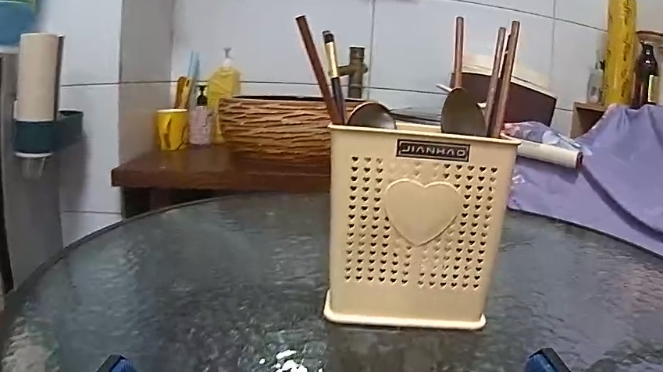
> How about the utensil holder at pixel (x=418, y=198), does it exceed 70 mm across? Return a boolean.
true
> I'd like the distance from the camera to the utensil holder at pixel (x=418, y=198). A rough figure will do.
Maybe 347 mm.
